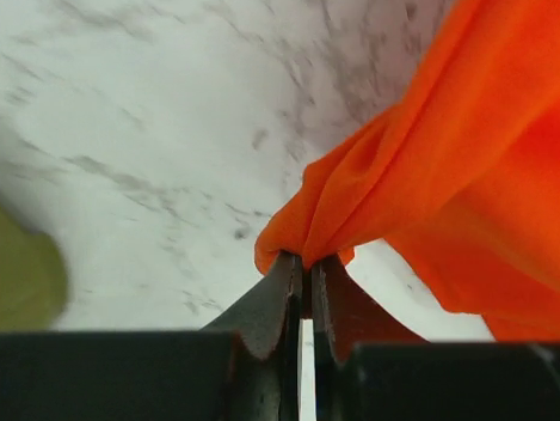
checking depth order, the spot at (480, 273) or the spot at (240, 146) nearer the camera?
The spot at (480, 273).
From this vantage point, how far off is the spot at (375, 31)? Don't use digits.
Twenty-five centimetres.
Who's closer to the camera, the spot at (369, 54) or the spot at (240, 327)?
The spot at (240, 327).
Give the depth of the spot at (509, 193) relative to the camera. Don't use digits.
Eighteen centimetres.
